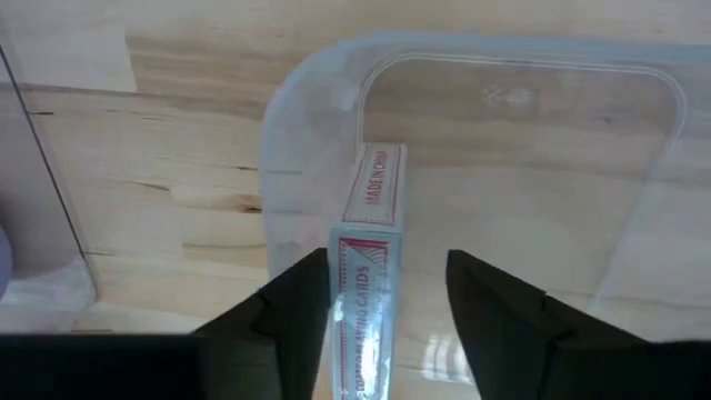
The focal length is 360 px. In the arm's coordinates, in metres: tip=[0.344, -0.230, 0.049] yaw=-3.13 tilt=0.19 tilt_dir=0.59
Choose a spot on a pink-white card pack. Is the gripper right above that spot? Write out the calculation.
Pink-white card pack: pixel (367, 232)
Where the gripper would land: (391, 263)
Gap right in the image ~ -0.006 m
Gap up in the image ~ 0.018 m
Image right, in the arm's axes = (cos(yaw), sin(yaw)) = (cos(-3.13), sin(-3.13)) = (-1.000, -0.012)
Image up, in the arm's axes = (-sin(yaw), cos(yaw)) = (0.012, -1.000)
Move = gap right * image right + gap up * image up = -0.006 * (-1.000, -0.012) + 0.018 * (0.012, -1.000) = (0.006, -0.018) m
Target = tip + move = (0.344, -0.230) + (0.006, -0.018) = (0.350, -0.248) m
Length of the move = sqrt(0.006**2 + (-0.018)**2) = 0.019 m
Lined up (within 0.02 m)? 0.019 < 0.02, so yes
